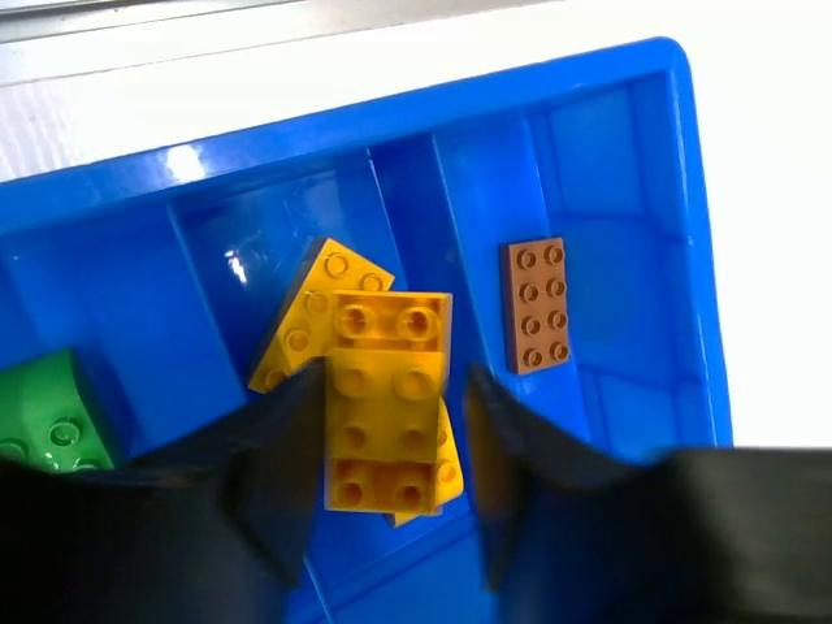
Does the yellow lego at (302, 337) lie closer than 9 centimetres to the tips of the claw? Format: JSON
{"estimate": true}

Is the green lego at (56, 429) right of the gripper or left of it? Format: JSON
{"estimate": "left"}

